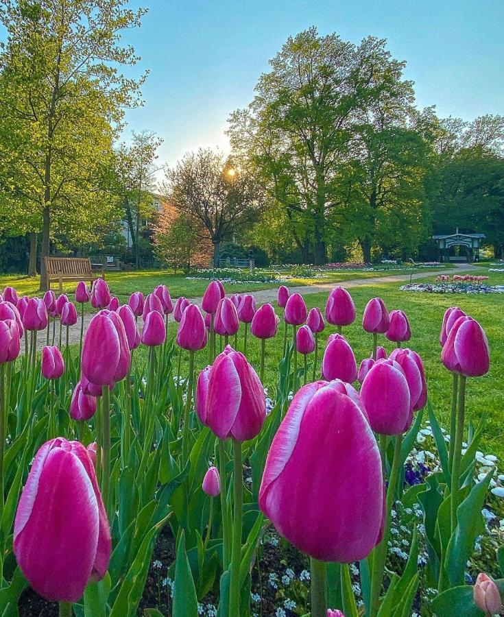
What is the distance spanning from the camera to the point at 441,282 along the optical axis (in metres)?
14.9

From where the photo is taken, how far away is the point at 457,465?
1.09 m

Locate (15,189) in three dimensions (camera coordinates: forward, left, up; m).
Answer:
(12.98, 6.89, 3.46)

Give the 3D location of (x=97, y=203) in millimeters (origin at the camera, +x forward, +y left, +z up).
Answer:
(13516, 4678, 3171)

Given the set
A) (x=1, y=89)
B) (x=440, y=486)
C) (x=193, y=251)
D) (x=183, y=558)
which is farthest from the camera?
(x=193, y=251)

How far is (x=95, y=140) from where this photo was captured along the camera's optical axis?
13375 mm

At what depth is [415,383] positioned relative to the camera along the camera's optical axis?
100cm

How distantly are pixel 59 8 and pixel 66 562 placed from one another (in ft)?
49.4

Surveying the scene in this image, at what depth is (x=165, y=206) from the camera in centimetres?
2653

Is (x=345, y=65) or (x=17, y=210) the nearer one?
(x=17, y=210)

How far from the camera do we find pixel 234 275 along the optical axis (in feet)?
55.3

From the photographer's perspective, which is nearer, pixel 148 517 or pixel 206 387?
pixel 206 387

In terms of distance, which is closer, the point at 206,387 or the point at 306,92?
the point at 206,387

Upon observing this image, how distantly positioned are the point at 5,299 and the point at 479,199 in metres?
47.6

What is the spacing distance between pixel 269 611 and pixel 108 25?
14.6 meters

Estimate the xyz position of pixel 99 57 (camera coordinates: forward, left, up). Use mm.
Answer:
(12570, 4312, 7087)

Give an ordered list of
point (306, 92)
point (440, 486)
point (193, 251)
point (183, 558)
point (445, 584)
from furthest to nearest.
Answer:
point (306, 92)
point (193, 251)
point (440, 486)
point (445, 584)
point (183, 558)

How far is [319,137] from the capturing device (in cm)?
2797

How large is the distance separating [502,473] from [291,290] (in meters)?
10.5

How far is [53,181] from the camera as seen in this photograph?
12.5 meters

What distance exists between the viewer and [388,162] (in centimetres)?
2962

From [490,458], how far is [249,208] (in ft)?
84.7

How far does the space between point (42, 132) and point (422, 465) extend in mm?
12208
